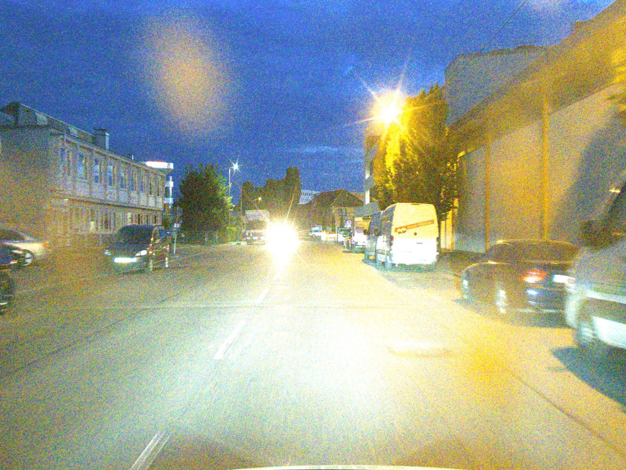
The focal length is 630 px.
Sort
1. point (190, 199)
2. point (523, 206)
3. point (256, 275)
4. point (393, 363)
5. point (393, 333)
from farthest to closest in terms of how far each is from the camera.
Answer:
point (190, 199)
point (523, 206)
point (256, 275)
point (393, 333)
point (393, 363)

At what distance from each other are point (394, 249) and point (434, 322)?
14124 mm

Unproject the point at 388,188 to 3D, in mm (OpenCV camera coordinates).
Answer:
(5748, -3334, 47830)

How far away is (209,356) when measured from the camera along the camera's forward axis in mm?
7574

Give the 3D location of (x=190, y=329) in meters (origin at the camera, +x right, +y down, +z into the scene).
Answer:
(-1.88, 1.38, 9.71)

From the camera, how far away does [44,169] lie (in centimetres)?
3678

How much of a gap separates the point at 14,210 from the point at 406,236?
24.3 m

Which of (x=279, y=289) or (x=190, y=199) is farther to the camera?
(x=190, y=199)

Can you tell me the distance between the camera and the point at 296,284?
17.7 meters

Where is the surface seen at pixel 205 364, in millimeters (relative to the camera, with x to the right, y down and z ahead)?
(-1199, 1374, 7099)

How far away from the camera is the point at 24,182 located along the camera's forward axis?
36762mm

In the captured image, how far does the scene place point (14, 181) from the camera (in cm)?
3671

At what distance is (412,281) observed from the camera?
19613mm

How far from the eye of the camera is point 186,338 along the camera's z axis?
8.79 meters

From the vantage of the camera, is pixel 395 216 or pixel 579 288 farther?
pixel 395 216

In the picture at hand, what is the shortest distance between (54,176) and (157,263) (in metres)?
15.2

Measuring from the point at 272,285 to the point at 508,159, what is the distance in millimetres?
17680

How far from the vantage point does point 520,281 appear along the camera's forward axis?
10.8 meters

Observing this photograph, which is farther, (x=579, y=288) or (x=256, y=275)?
(x=256, y=275)

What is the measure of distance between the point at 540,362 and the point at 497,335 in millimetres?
1816

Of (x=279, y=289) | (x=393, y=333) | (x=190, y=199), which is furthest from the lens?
(x=190, y=199)

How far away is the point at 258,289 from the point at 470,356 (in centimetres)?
920

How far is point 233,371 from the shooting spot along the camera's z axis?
6.76 m
